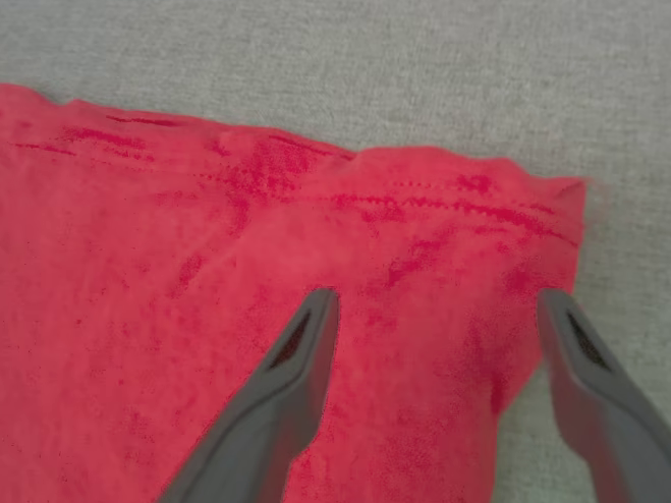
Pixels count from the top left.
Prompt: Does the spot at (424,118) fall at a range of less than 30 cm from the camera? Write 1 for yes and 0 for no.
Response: 1

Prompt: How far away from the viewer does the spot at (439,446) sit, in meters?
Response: 0.125 m

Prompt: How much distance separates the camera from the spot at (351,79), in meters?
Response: 0.173 m

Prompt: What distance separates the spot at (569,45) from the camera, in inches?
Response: 6.1 in

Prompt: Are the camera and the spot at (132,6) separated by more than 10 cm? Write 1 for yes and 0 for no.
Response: 1

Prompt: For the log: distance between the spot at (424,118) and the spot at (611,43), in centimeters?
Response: 6.7 cm

